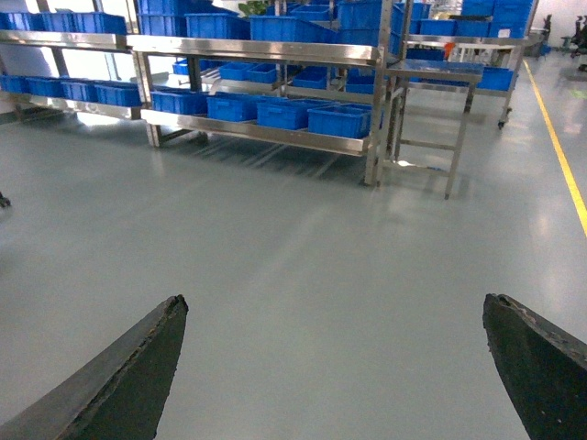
### i need the depth for pixel (262, 122)
(Unit: m) Digits only.
2.62

### I wonder if pixel (134, 49) is further away from the camera than pixel (358, 126).
yes

### Any idea how far pixel (134, 49) is from pixel (365, 54) in m? Digits only.
1.76

### Pixel (267, 110) closer than 4 m to the lens?
yes

### I want to know how far pixel (365, 54) is from the camera. (Unit: m) Digits only.
2.07

### So how far away from us is pixel (521, 340) in this picture in m? Digits only.
0.08

### What's the z-distance of pixel (332, 126) from the camera in m? Digits only.
2.38

### Estimate the real-world distance between pixel (358, 126) and pixel (262, 122). (Unit: m) Digits only.
0.71

